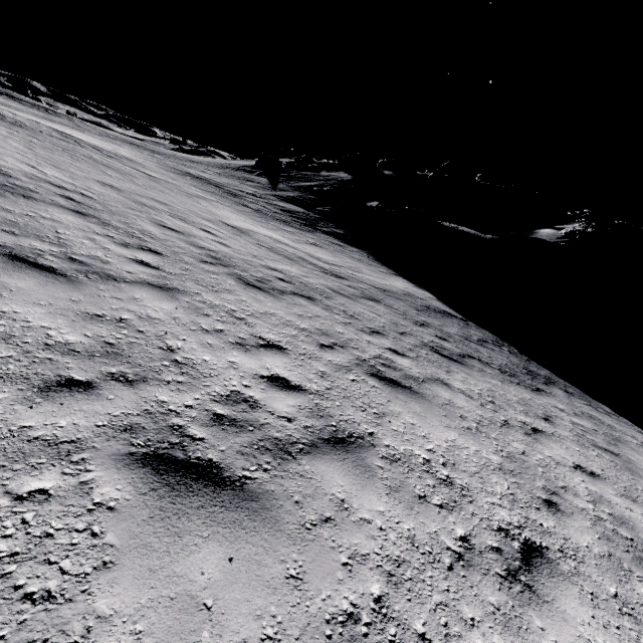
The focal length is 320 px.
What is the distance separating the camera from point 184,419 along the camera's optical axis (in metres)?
3.09

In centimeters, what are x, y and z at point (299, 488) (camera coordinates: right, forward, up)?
(-19, 290, -151)

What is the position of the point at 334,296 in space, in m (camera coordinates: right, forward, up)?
(0.41, 10.57, 0.81)

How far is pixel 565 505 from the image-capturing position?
14.8 ft

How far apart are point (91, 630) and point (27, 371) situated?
2.22m

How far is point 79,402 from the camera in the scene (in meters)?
2.78

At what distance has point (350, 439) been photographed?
153 inches

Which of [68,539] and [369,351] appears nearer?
[68,539]

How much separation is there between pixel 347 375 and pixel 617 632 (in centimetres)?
392

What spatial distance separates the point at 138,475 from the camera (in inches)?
94.3

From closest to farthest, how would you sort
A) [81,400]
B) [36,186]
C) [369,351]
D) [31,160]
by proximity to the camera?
[81,400] → [369,351] → [36,186] → [31,160]

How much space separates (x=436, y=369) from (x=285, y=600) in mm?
6657

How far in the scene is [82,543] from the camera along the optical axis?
1891 millimetres

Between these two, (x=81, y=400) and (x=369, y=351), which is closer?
(x=81, y=400)

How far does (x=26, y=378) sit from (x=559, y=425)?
9899 millimetres

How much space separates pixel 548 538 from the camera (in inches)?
146

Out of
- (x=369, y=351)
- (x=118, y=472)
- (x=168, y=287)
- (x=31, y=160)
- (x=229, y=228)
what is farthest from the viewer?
(x=229, y=228)

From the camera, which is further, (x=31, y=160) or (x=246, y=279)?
(x=31, y=160)

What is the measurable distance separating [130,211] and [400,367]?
9.17m

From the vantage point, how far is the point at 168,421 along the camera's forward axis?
298 cm

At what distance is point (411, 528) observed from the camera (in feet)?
9.87

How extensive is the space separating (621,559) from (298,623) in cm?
438

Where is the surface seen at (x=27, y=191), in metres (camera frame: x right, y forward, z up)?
(-6.84, 7.48, 3.03)
